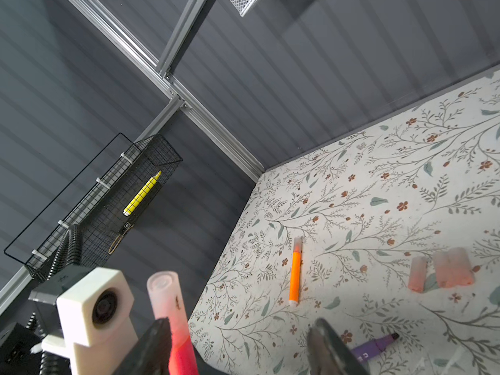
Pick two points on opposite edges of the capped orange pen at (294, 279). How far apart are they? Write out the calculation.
Actual size ≈ 12.7 cm
Endpoints: (293, 303), (298, 237)
Size in pixels = sqrt((298 - 293)^2 + (303 - 237)^2) = 66 px
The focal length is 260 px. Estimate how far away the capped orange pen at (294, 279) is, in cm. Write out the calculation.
Depth = focal length * actual size / size in pixels = 260 * 12.7 / 66 = 50.0 cm
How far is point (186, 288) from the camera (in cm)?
74.1
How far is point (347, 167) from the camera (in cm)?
55.7
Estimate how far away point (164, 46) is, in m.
0.758
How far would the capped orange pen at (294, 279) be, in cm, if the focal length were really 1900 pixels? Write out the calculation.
Depth = focal length * actual size / size in pixels = 1900 * 12.7 / 66 = 365.6 cm
